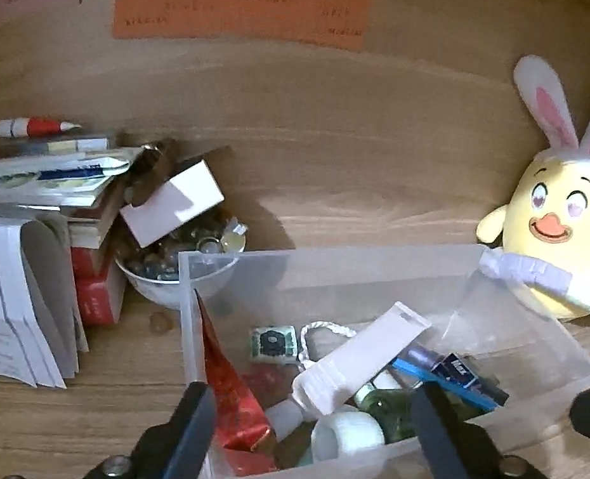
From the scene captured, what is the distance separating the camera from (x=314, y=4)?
0.284 meters

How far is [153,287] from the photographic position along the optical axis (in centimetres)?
27.2

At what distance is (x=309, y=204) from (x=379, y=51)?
162 millimetres

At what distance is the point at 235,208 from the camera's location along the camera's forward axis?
0.367 m

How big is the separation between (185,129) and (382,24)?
0.637 ft

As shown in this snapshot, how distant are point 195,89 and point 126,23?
0.086 m

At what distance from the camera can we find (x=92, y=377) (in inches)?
9.67

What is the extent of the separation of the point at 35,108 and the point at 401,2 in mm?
329

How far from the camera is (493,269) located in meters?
0.307

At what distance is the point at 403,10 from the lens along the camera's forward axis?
0.297 metres

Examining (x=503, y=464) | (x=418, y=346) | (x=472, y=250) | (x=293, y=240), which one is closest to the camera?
(x=503, y=464)

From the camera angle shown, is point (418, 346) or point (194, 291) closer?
point (194, 291)

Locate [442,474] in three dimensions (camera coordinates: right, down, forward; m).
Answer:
(0.034, 0.054, 0.074)

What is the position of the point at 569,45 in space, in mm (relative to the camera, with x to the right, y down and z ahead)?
(304, -236, 323)

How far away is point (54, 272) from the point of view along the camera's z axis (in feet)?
0.699

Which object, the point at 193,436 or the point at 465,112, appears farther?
the point at 465,112

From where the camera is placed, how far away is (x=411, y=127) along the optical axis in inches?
14.15

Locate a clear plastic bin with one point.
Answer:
(316, 261)

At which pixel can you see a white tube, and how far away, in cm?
[361, 356], 25.0 cm

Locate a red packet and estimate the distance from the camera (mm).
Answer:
(234, 394), 184 mm
